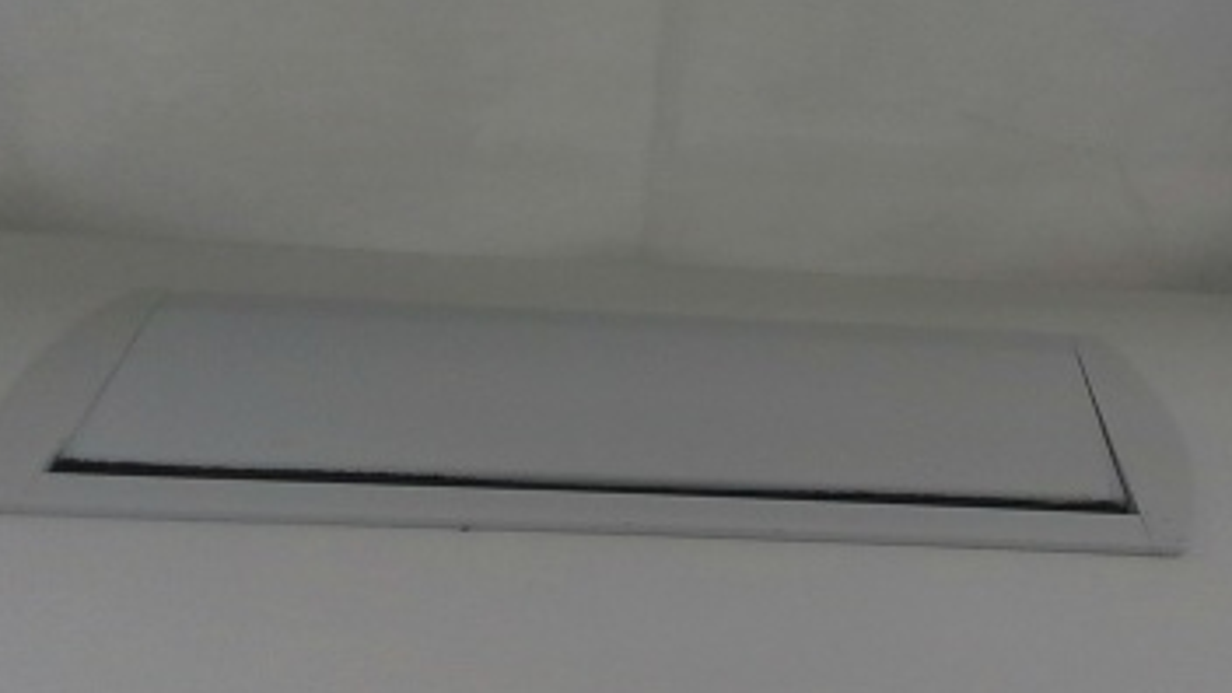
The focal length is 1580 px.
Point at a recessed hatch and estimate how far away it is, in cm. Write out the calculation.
Position in the image: (288, 411)
Edge pixels: (7, 399), (1168, 440)
Size in pixels = √((1168 − 7)² + (440 − 399)²) = 1162 px
Real size ≈ 34.1 cm
Depth = focal length × real size / size in pixels = 1580 × 34.1 / 1162 = 46.4 cm
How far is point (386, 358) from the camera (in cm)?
49.3
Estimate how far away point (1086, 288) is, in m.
0.584
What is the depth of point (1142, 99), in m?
0.548
